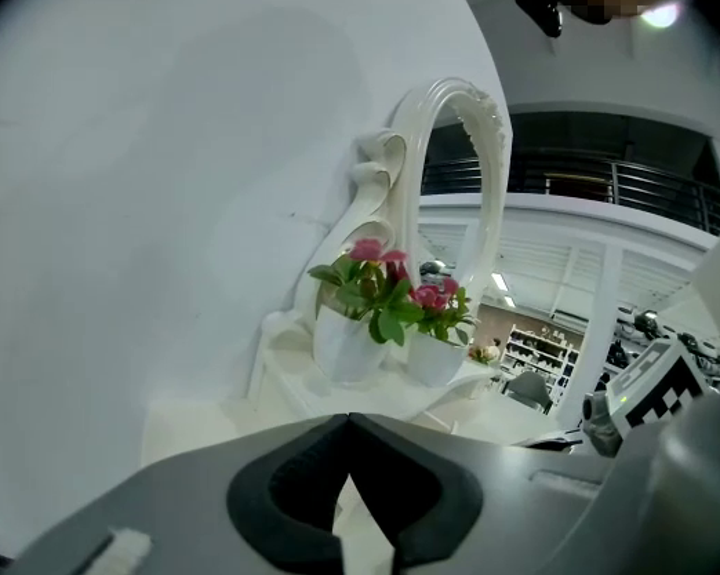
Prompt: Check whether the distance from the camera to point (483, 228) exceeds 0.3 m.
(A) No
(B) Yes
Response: B

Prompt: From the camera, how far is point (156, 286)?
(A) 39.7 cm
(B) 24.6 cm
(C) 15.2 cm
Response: C

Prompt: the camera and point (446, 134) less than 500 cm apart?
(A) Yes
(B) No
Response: A

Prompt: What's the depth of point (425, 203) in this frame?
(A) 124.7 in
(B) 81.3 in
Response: A

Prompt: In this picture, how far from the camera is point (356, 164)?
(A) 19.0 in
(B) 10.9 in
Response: B

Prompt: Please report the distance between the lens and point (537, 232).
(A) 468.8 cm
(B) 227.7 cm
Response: B

